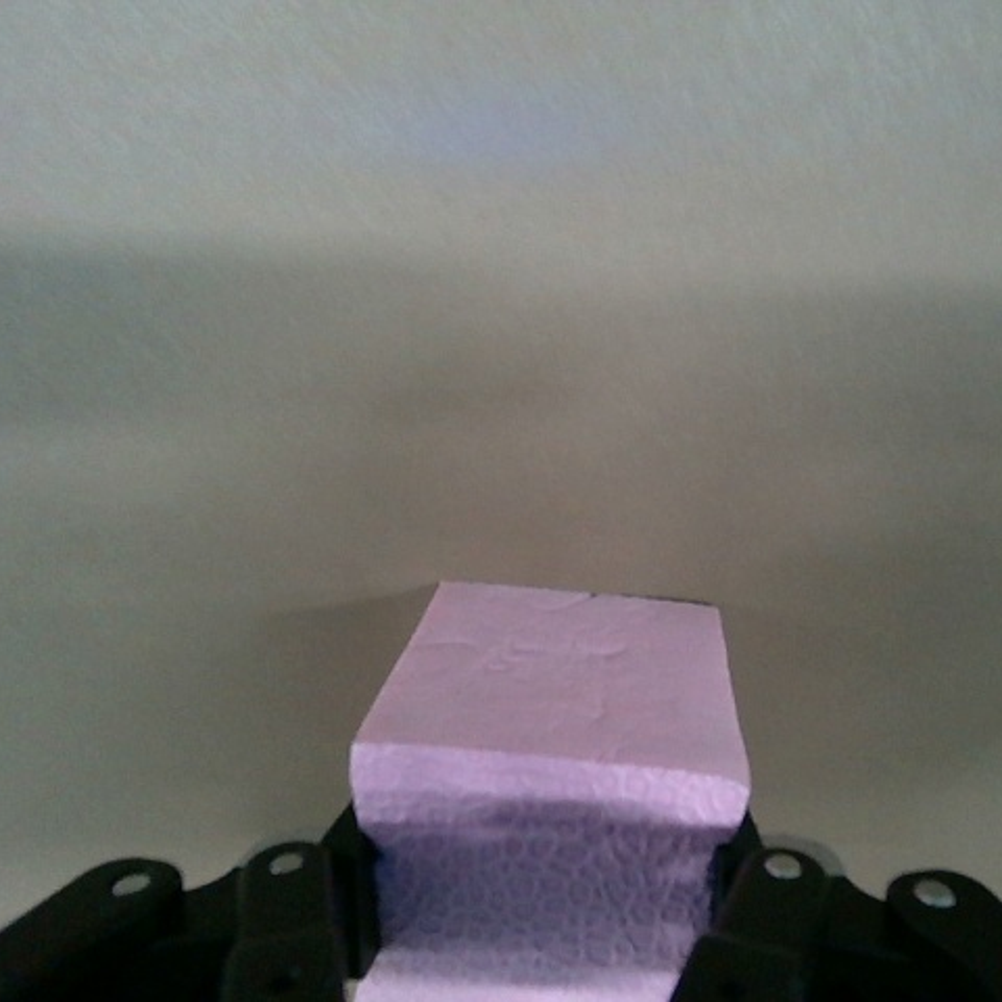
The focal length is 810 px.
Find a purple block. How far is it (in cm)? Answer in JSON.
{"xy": [552, 771], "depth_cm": 11.8}
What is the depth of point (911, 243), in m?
0.145
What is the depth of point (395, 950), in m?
0.126
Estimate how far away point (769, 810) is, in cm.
19.7
